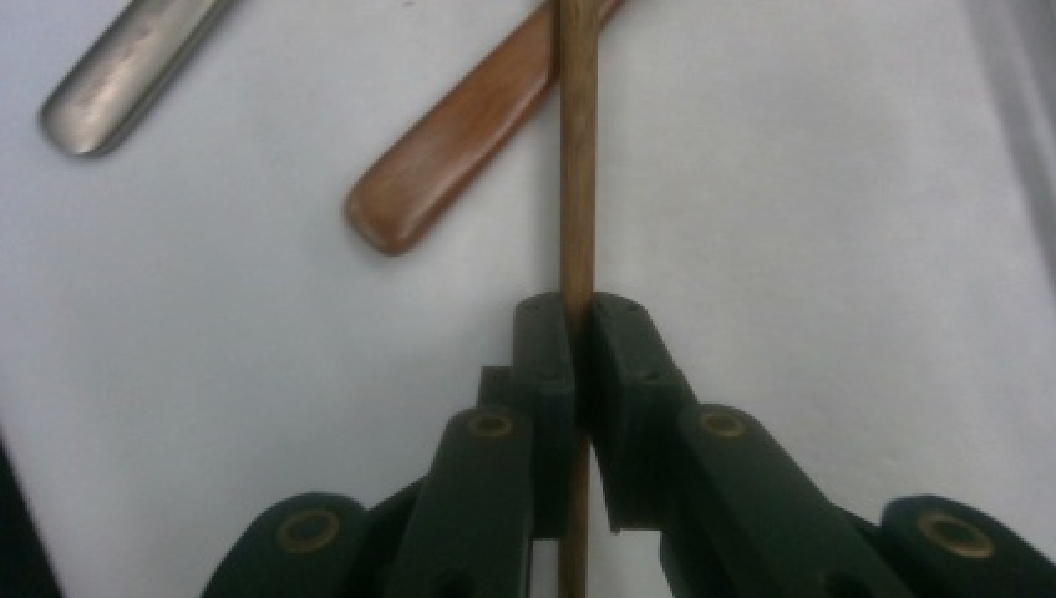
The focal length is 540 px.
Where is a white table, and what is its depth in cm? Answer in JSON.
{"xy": [808, 188], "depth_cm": 12.0}
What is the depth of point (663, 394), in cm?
6.8
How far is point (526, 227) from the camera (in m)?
0.112
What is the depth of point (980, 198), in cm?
12.5
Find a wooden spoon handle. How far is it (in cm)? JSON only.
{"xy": [449, 143], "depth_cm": 10.4}
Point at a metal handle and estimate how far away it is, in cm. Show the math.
Position in the image: (123, 68)
Endpoints: (100, 37), (163, 89)
Span in the image = √((163 - 100)² + (89 - 37)²) = 82 px
Real span ≈ 1.4 cm
Distance = focal length × real span / span in the image = 540 × 1.4 / 82 = 9.2 cm
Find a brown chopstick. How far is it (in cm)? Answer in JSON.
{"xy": [574, 150], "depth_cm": 9.3}
